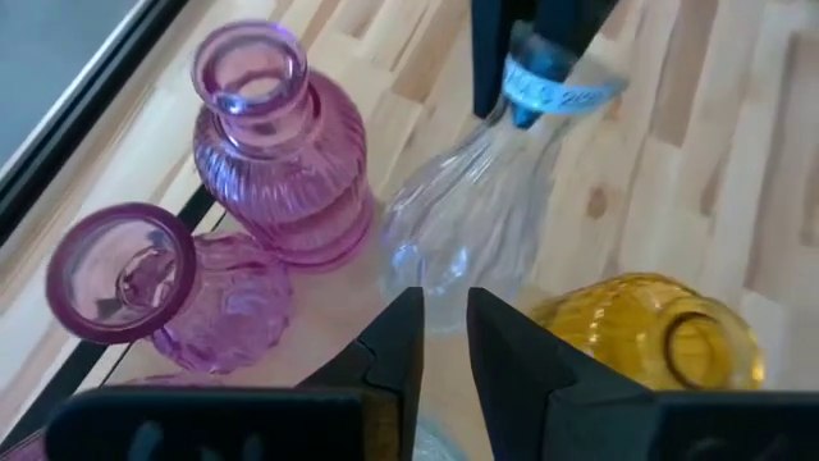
Query: If the yellow vase at pixel (663, 333) were pushed a little toward the right edge of the frame, would it get farther from the centre?
(A) no
(B) yes
Result: B
Query: Sweeping the pink ribbed vase at pixel (279, 145) closer to the yellow vase at pixel (663, 333): fingers go on which side of the pink ribbed vase at pixel (279, 145), left or right, in the camera view?
(A) left
(B) right
Result: A
Query: Trimming the image upward from its lower edge, which of the pink ribbed vase at pixel (279, 145) or the yellow vase at pixel (663, 333) is the first to be trimmed off?
(A) the pink ribbed vase
(B) the yellow vase
Result: B
Query: From the point of view of a person staring straight into this camera, is the pink ribbed vase at pixel (279, 145) toward their left or right?
(A) left
(B) right
Result: B
